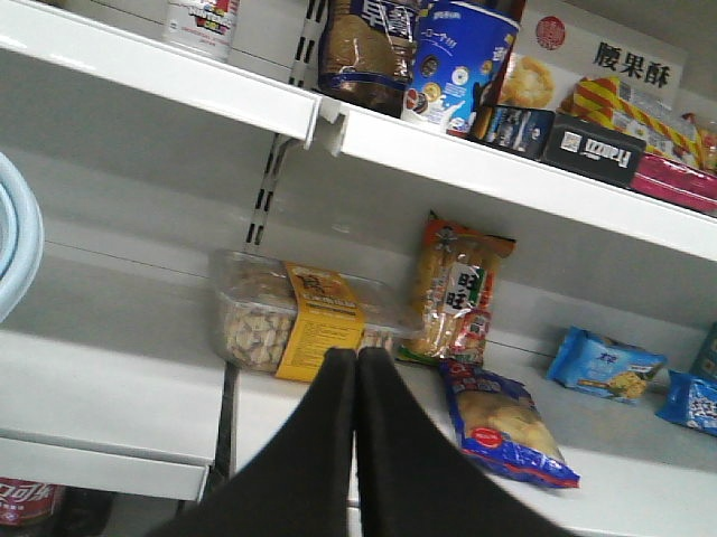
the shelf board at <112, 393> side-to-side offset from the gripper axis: 0.21 m to the left
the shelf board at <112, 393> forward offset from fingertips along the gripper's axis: 0.31 m
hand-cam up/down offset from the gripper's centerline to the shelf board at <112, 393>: 0.22 m down
